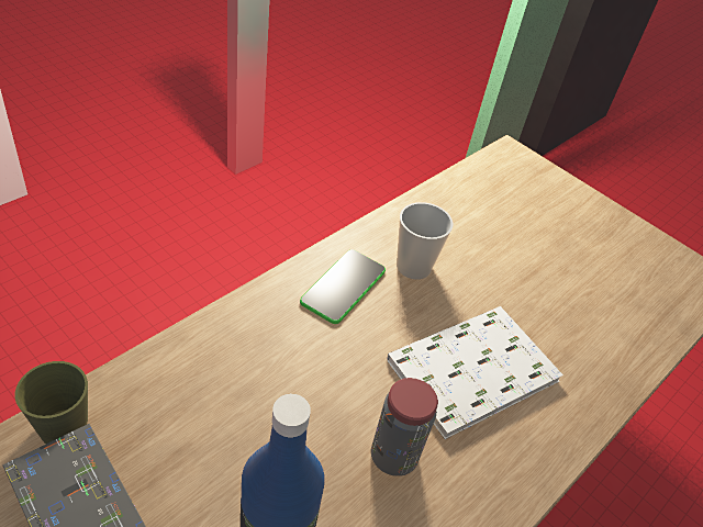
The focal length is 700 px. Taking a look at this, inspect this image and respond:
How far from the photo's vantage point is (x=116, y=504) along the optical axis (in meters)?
0.73

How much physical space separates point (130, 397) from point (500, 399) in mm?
484

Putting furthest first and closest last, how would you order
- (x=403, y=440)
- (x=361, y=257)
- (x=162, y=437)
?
(x=361, y=257), (x=162, y=437), (x=403, y=440)

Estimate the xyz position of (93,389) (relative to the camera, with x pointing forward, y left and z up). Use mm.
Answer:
(894, 328, -160)

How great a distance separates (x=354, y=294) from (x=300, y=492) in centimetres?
47.0

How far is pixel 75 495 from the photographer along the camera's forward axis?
0.73 metres

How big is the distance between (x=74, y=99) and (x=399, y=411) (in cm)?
200.6

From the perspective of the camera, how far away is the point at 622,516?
5.081 feet

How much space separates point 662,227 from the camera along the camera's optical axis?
228.5 cm

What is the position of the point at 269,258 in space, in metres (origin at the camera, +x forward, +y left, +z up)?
(1.963, 0.229, 0.014)

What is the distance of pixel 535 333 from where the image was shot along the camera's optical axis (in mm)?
1056

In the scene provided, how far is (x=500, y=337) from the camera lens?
1.02 m

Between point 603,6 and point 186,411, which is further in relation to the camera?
point 603,6

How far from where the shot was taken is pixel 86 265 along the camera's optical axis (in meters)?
1.86

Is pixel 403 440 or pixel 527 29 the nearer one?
pixel 403 440

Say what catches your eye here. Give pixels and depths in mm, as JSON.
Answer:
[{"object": "book", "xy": [476, 369], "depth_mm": 974}, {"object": "jar", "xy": [404, 426], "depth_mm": 783}, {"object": "cup", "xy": [54, 397], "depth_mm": 846}, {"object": "bottle", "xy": [283, 472], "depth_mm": 597}]

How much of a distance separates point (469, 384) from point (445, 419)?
0.229 feet

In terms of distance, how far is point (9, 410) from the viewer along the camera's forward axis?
154.1cm
